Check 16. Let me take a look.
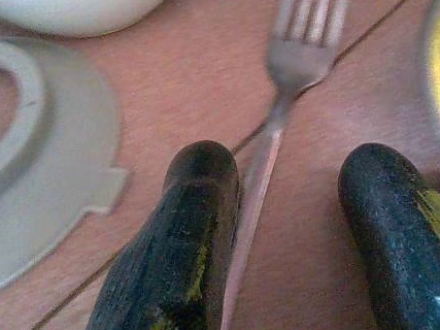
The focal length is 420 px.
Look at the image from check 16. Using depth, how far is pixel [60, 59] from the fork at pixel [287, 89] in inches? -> 3.0 inches
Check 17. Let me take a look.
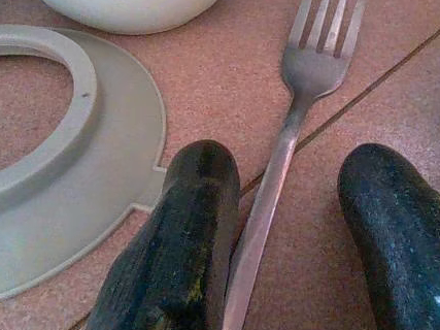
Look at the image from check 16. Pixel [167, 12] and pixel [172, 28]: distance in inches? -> 0.4 inches
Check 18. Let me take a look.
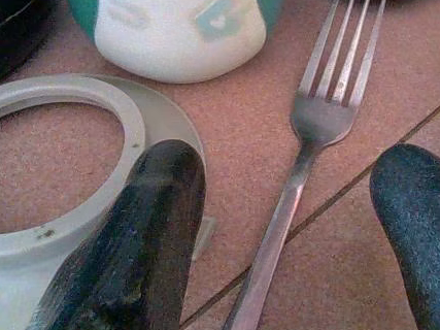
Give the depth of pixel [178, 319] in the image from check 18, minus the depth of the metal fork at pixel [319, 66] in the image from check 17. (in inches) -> -2.1 inches
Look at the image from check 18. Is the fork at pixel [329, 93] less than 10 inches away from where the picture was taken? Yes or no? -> yes
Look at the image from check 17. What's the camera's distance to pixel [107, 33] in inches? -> 5.8 inches
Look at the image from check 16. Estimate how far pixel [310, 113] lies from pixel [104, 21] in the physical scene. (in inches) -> 2.9 inches
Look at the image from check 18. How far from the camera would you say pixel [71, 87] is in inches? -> 5.7 inches
